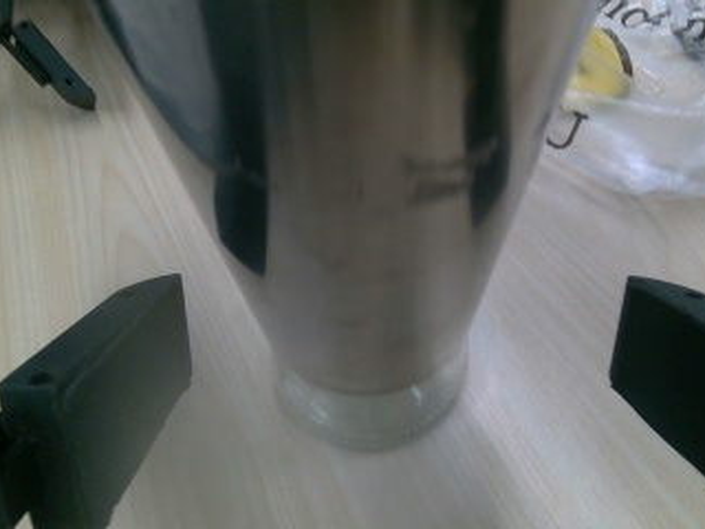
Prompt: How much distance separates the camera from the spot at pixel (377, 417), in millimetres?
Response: 153

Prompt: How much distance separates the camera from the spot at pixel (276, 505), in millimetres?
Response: 142

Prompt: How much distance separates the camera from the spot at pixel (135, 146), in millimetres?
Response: 222

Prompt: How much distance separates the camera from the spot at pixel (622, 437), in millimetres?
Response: 147

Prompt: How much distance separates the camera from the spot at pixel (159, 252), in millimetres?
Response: 190

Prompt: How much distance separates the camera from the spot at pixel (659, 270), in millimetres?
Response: 175

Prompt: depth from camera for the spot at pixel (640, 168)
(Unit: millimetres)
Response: 180

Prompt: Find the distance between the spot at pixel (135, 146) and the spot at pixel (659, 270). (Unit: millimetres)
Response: 226

